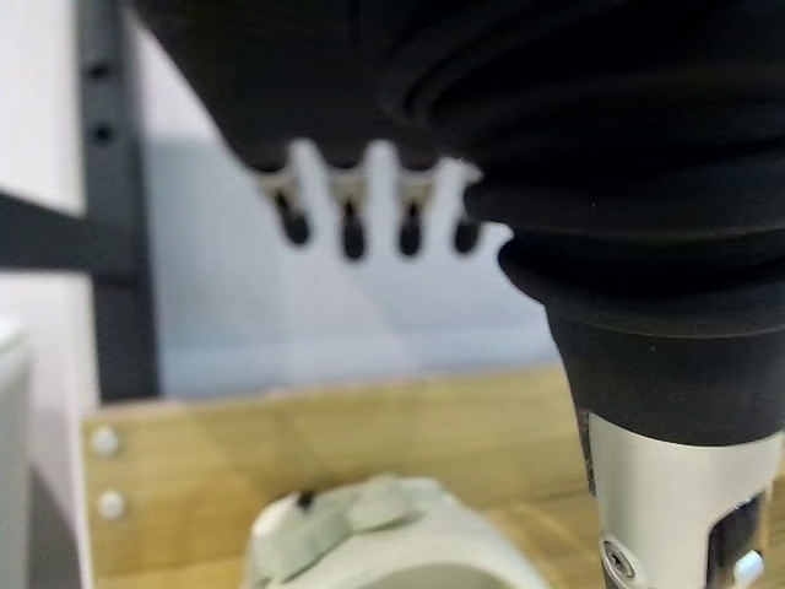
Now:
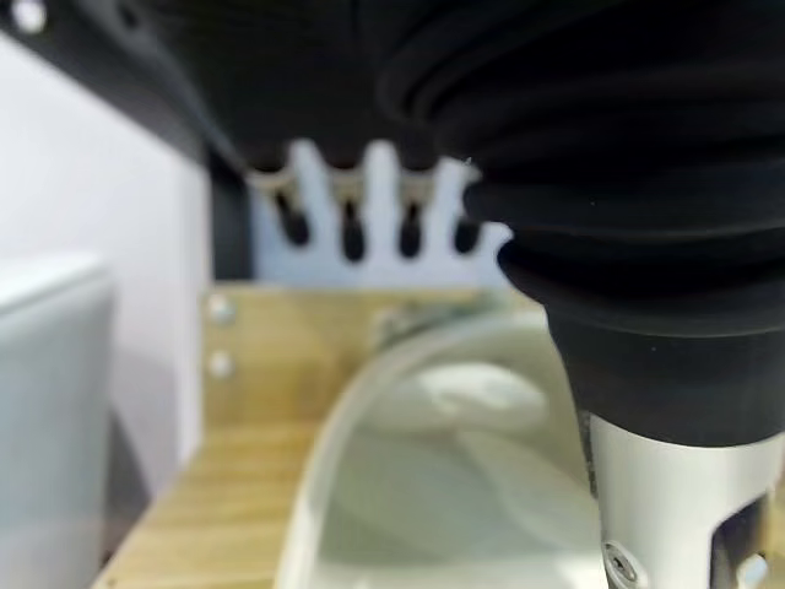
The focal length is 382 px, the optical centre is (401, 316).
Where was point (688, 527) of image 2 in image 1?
moved
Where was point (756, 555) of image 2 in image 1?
on the gripper
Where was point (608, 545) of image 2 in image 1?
on the gripper
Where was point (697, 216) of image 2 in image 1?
on the gripper
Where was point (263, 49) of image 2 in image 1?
on the gripper
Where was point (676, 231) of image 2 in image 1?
on the gripper
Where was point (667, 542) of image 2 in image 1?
moved
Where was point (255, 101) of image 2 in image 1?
on the gripper
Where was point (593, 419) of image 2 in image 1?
on the gripper
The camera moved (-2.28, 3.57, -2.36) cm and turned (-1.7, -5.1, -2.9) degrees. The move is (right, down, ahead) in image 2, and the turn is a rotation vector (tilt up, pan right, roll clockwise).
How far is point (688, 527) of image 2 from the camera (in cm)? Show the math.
Same point in image 1: it moved, so can't triangulate
Depth by eye ≈ 8.8 cm
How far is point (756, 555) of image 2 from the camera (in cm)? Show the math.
Same point in image 1: it moves with the camera, so can't triangulate
Depth by eye ≈ 9.1 cm
